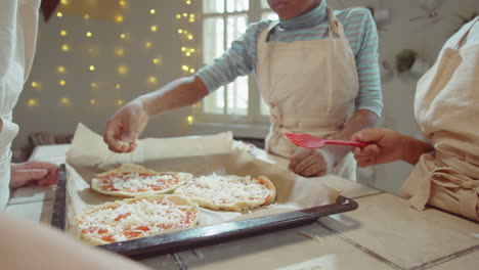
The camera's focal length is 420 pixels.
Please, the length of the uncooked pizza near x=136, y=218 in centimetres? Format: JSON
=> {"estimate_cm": 19.5}
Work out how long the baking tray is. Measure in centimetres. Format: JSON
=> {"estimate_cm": 39.8}
